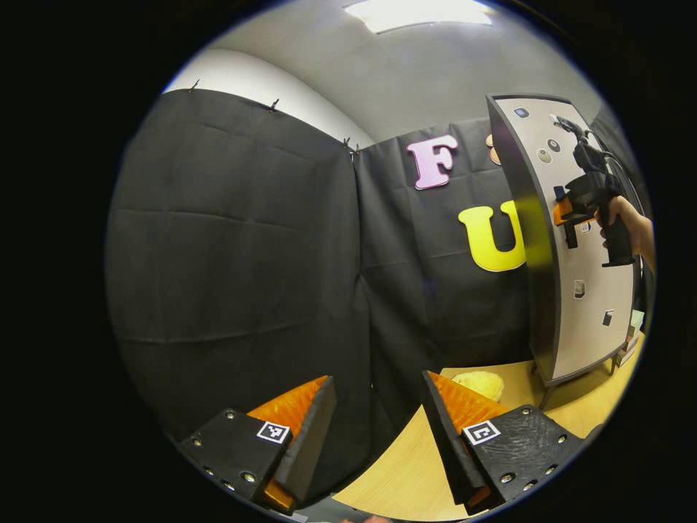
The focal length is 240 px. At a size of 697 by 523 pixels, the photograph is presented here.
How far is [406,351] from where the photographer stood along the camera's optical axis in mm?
1106

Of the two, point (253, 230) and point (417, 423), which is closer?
point (417, 423)

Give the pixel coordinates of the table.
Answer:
[416,464]

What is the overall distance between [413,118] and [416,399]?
365.6 centimetres

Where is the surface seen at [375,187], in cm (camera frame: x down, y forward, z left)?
(-51.2, 132.8, -15.5)

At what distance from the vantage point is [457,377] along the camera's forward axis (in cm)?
60.7

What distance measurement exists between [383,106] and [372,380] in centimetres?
349.4

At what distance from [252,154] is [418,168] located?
0.876m

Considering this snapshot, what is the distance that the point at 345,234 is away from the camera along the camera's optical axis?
1.317m

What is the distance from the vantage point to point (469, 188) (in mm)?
941

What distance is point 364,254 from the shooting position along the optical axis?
1.320m

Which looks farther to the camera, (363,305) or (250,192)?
(363,305)

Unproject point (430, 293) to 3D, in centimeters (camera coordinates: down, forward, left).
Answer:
(16.8, 101.8, -38.1)

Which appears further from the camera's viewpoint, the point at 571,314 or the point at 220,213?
the point at 220,213

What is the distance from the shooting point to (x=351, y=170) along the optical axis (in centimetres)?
153.1

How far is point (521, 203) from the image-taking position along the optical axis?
55.1 cm

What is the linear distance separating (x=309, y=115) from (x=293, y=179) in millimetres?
1667

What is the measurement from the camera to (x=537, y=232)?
1.469 feet
